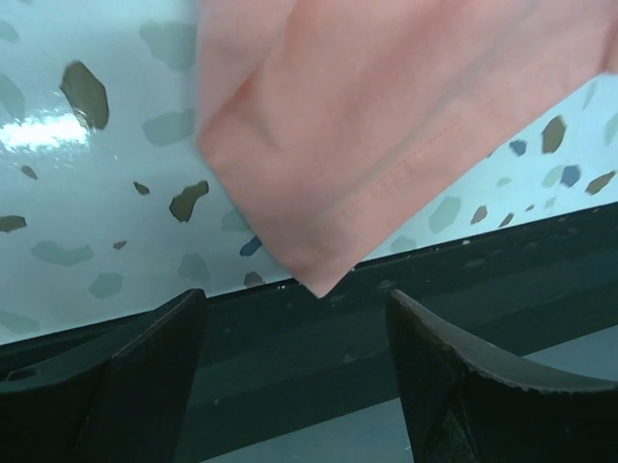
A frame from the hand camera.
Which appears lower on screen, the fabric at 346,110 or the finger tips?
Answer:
the finger tips
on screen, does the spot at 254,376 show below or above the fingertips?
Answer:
below
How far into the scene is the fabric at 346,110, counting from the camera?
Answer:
5.7 inches
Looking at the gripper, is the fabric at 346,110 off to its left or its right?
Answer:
right
